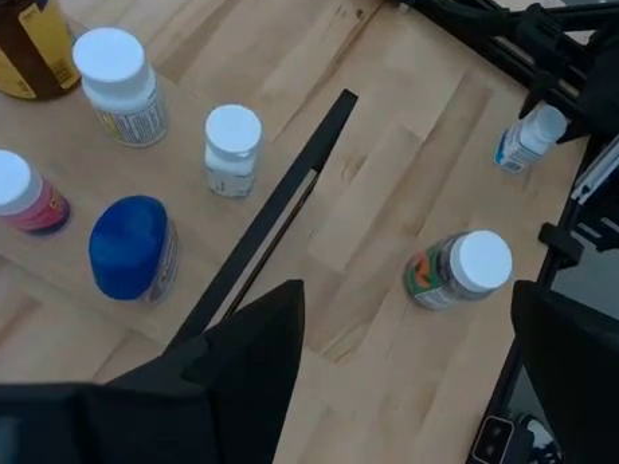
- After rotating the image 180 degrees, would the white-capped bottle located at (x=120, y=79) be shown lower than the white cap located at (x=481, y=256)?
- Yes.
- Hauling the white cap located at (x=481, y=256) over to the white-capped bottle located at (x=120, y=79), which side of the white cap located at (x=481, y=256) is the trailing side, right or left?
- Right.
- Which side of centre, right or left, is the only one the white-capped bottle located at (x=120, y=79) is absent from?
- Right.
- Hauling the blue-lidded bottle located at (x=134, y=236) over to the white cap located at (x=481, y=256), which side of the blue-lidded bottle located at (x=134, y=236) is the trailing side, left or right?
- Left.
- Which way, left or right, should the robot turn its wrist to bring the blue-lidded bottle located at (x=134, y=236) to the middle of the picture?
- Left.
